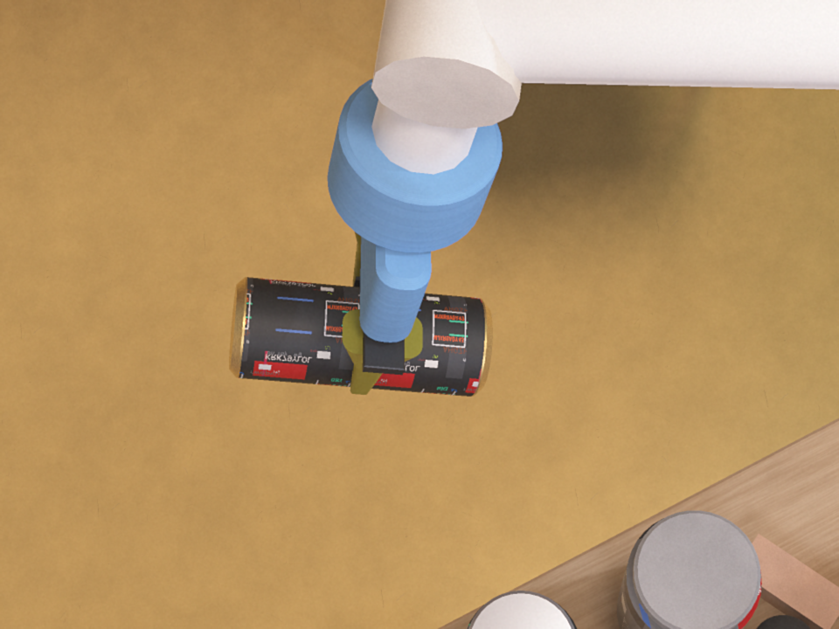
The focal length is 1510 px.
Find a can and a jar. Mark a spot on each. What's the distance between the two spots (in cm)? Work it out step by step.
Can: at (315, 352), depth ≈ 76.9 cm
Jar: at (690, 576), depth ≈ 79.5 cm
Difference across the image ≈ 22.9 cm
Depth difference = 79.5 - 76.9 = 2.6 cm
Total distance = √(difference across the image² + depth difference²) = √(22.9² + 2.6²) = 23.0 cm
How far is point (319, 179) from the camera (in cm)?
206.7
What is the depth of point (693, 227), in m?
2.00
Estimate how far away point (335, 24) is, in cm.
214.8
